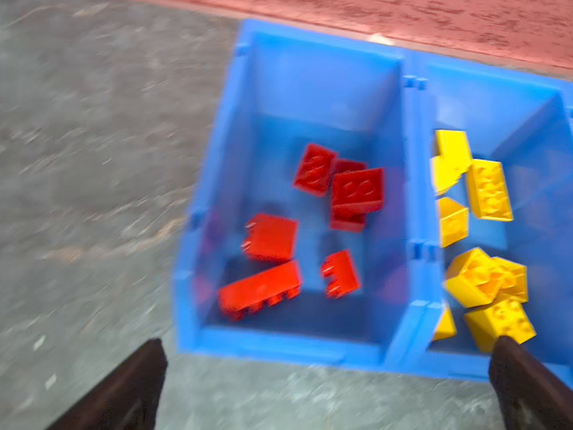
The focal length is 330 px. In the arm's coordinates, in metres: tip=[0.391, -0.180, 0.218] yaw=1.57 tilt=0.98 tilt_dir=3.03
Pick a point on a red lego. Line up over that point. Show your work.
Red lego: at (273, 285)
Spot straight below the gripper: (289, 362)
Gap right in the image ≈ -0.014 m
Gap up in the image ≈ 0.051 m
Image right, in the arm's axes = (cos(yaw), sin(yaw)) = (cos(1.57), sin(1.57)) = (0.001, 1.000)
Image up, in the arm's axes = (-sin(yaw), cos(yaw)) = (-1.000, 0.001)
Move = gap right * image right + gap up * image up = -0.014 * (0.001, 1.000) + 0.051 * (-1.000, 0.001) = (-0.051, -0.014) m
New position = tip + move = (0.391, -0.180) + (-0.051, -0.014) = (0.340, -0.194) m
Length of the move = sqrt((-0.051)^2 + (-0.014)^2) = 0.053 m
Lined up before the move (within 0.02 m)? 0.053 >= 0.02, so no
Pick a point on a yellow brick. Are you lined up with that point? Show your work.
Yellow brick: at (488, 198)
Spot straight below the gripper: (289, 362)
Gap right in the image ≈ 0.205 m
Gap up in the image ≈ 0.139 m
Image right, in the arm's axes = (cos(yaw), sin(yaw)) = (cos(1.57), sin(1.57)) = (0.001, 1.000)
Image up, in the arm's axes = (-sin(yaw), cos(yaw)) = (-1.000, 0.001)
Move = gap right * image right + gap up * image up = 0.205 * (0.001, 1.000) + 0.139 * (-1.000, 0.001) = (-0.139, 0.205) m
New position = tip + move = (0.391, -0.180) + (-0.139, 0.205) = (0.252, 0.025) m
Length of the move = sqrt((-0.139)^2 + 0.205^2) = 0.248 m
Lined up (within 0.02 m)? 0.248 >= 0.02, so no
